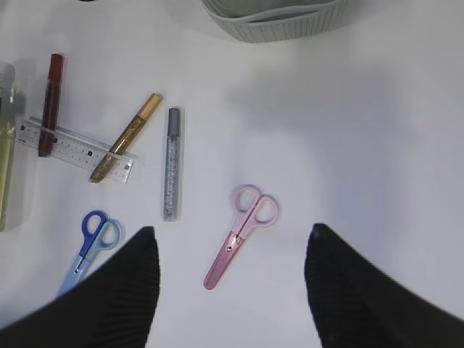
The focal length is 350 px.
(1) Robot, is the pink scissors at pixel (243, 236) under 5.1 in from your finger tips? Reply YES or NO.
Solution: NO
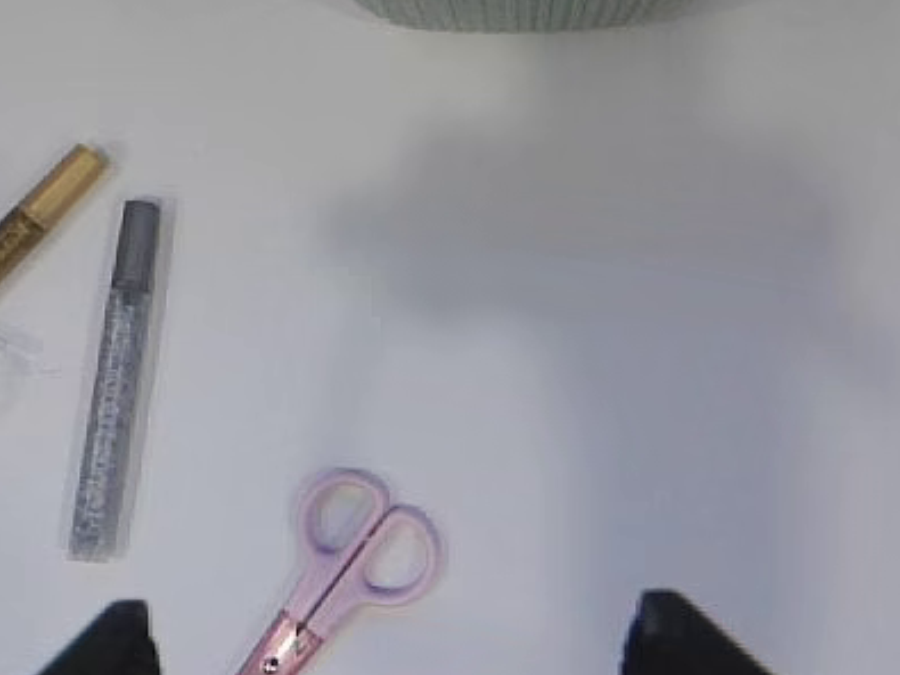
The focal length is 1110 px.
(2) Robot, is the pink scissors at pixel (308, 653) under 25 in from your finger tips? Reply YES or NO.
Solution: YES
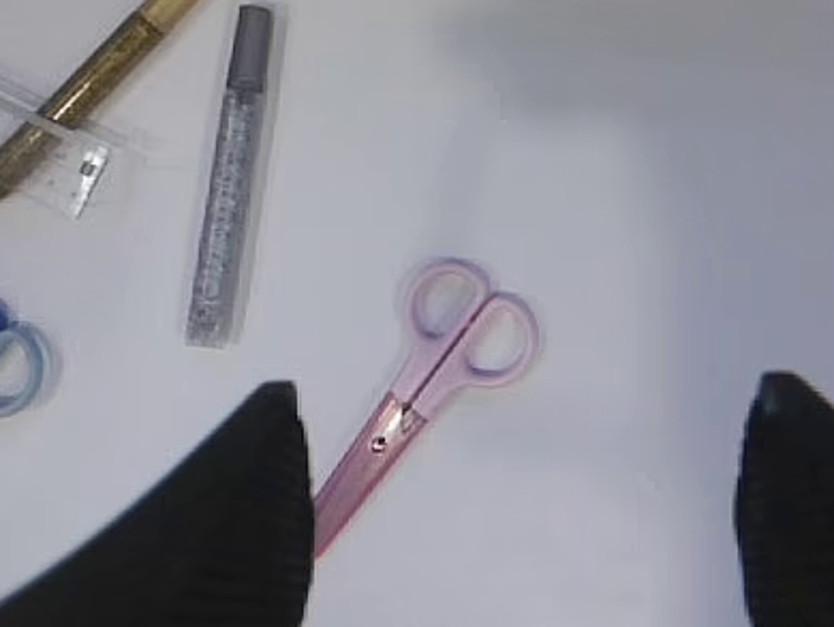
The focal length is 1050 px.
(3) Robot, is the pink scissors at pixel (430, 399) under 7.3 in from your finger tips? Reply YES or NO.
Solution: NO
